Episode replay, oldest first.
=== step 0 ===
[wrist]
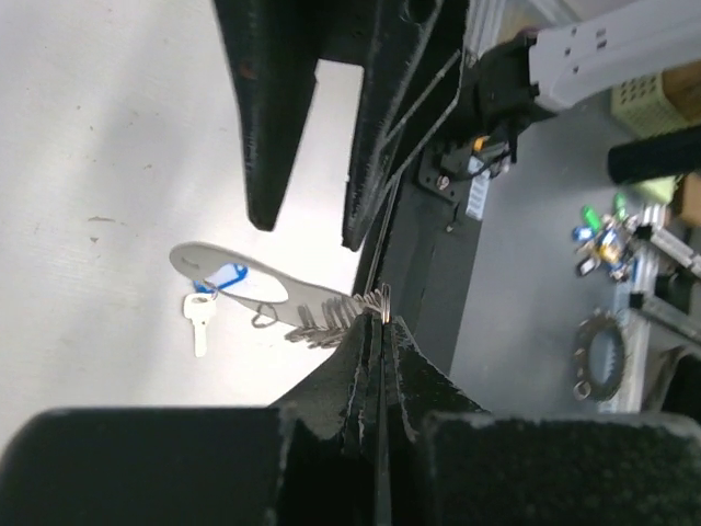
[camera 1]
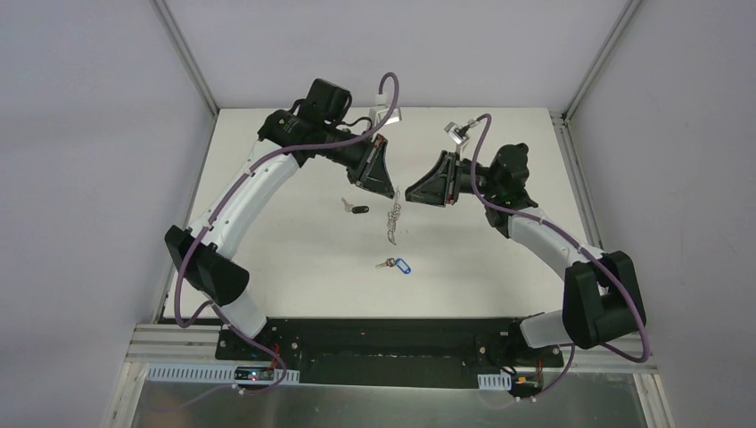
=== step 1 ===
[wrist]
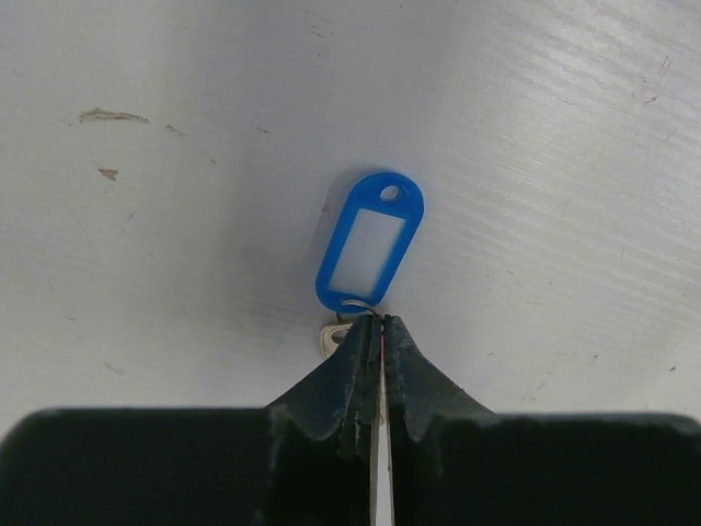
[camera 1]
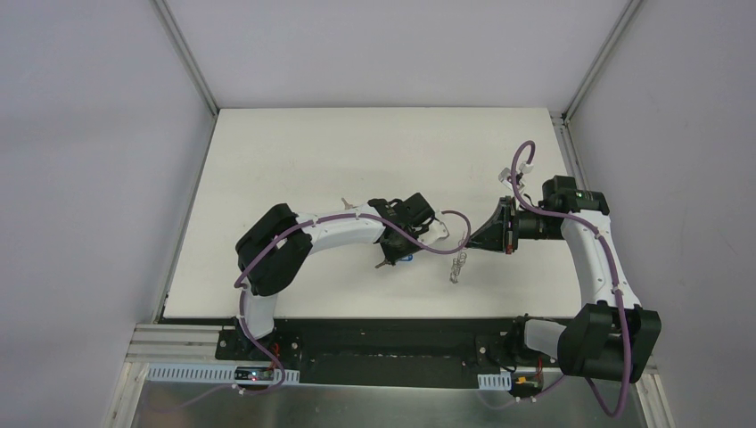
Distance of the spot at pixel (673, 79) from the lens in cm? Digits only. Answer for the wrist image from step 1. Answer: 10.7
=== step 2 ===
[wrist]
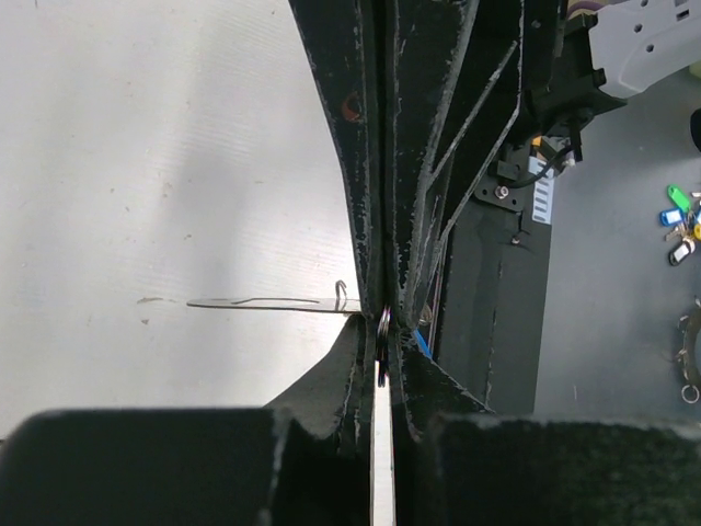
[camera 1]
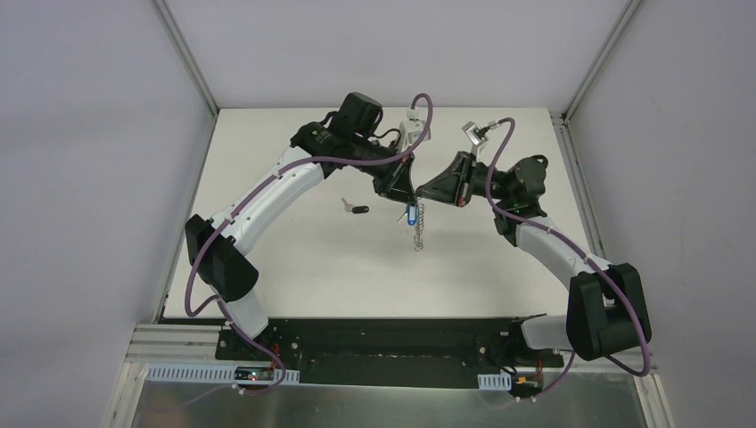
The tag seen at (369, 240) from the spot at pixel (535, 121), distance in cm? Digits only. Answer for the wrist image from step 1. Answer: 5.5
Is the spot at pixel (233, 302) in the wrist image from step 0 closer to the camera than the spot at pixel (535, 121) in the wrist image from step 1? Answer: no
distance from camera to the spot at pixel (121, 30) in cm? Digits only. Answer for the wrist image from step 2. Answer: 38.3
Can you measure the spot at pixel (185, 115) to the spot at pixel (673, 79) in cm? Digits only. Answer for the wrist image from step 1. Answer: 12.0
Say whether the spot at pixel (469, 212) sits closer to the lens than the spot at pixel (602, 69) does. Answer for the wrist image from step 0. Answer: no
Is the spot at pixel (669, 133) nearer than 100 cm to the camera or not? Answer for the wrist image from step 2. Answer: yes
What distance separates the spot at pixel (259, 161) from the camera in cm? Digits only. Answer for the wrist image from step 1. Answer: 13.0
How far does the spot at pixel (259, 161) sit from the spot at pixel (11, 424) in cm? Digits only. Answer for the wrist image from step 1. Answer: 16.5
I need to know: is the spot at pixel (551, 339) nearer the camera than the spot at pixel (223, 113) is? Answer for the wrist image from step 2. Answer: no
